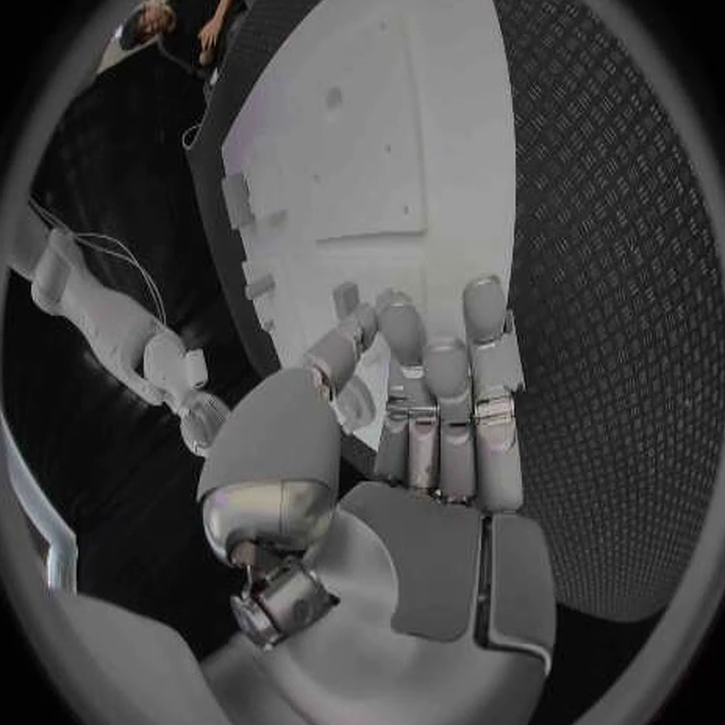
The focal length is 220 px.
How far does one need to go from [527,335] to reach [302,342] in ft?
0.846

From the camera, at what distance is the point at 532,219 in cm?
7.7

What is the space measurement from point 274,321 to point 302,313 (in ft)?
0.268

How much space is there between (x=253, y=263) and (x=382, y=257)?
23.2cm

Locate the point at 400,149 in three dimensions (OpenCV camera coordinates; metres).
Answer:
(0.021, -0.097, 0.095)

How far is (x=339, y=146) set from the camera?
0.383ft

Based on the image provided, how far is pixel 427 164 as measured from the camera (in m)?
0.096

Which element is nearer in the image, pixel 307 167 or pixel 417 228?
pixel 417 228

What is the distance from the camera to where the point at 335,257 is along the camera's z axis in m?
0.174

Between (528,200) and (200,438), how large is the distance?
17.30 inches

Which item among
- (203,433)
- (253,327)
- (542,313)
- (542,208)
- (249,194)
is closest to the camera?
(542,208)

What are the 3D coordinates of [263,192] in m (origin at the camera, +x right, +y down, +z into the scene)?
(-0.110, -0.149, 0.189)

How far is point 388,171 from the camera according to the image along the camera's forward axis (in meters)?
0.106

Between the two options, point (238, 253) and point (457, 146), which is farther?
point (238, 253)

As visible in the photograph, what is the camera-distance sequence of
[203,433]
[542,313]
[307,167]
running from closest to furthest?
1. [542,313]
2. [307,167]
3. [203,433]

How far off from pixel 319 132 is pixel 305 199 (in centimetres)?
5.4

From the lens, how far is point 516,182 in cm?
7.4

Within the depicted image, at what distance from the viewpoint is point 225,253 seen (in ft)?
1.336

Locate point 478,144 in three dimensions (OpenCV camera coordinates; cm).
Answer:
(5.8, -8.8, 7.4)

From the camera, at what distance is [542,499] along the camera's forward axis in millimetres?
132

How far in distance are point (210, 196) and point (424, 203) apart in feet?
1.682

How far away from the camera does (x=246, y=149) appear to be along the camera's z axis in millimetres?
195
